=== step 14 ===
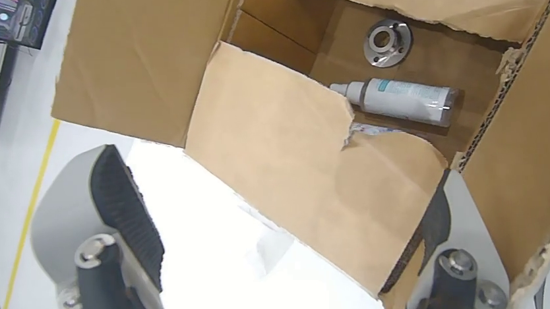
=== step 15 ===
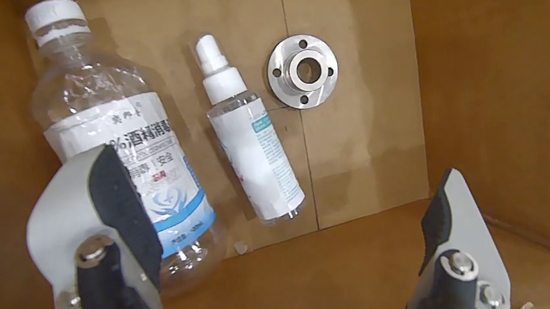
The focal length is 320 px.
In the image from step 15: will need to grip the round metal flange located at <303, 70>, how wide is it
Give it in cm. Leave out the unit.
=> 5.7
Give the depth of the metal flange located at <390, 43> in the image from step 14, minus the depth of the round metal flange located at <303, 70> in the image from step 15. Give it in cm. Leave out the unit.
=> 8.9
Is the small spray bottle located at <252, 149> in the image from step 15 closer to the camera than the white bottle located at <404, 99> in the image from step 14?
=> Yep
